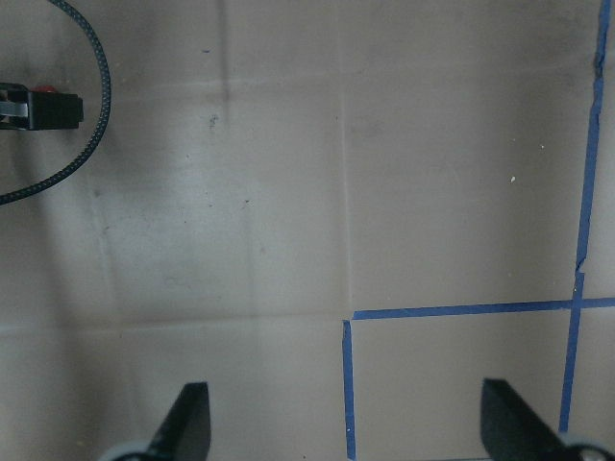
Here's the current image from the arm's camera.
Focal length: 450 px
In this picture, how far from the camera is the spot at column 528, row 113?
40.8cm

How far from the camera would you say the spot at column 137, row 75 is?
40.7cm

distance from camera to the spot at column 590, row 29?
38.6cm

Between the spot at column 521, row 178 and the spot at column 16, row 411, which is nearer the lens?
The spot at column 521, row 178

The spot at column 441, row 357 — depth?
48.0cm

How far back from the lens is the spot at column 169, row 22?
39.4cm

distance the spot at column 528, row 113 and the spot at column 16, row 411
63.3cm

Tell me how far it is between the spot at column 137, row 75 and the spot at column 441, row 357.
41.5cm

